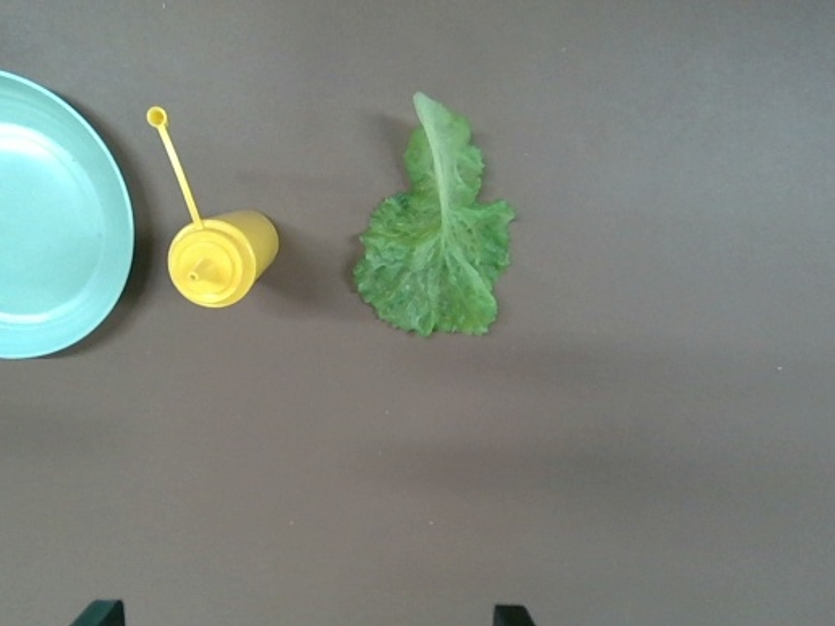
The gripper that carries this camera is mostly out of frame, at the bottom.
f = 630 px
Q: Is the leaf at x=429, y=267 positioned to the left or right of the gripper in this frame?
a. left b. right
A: b. right
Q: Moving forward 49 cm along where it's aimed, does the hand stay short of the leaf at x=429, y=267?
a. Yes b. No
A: b. No
